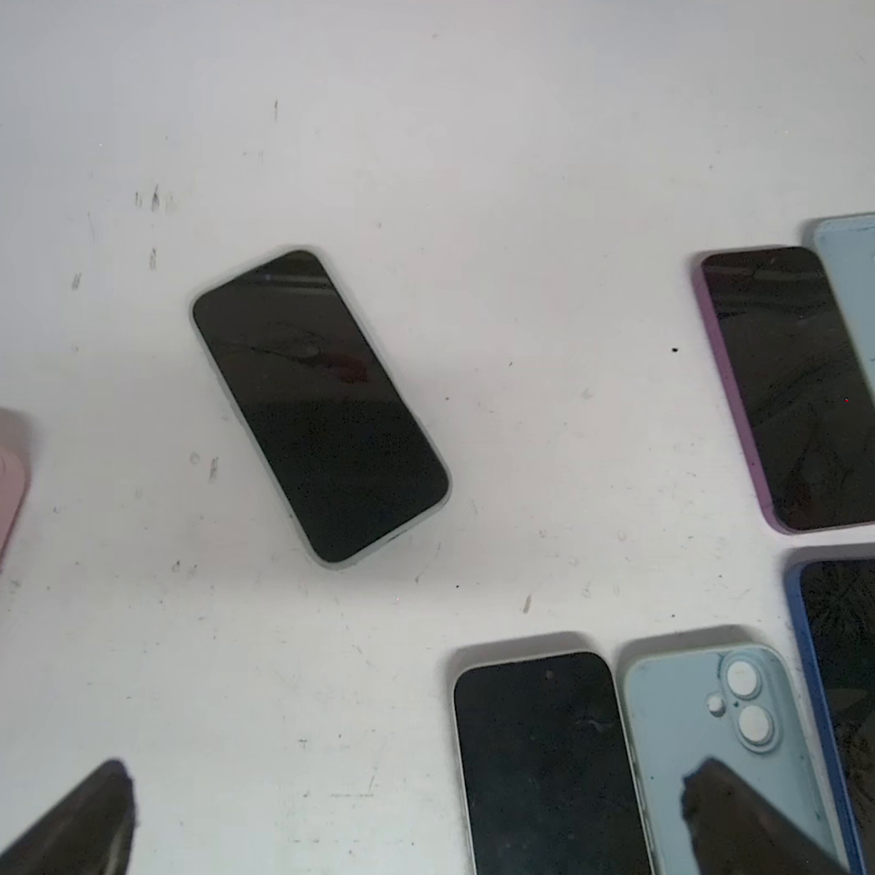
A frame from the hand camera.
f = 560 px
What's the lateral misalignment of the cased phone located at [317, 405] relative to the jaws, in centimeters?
left by 4.1 centimeters

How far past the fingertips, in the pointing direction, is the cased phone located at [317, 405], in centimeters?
19.1 centimeters

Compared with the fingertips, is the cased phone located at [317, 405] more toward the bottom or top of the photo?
top

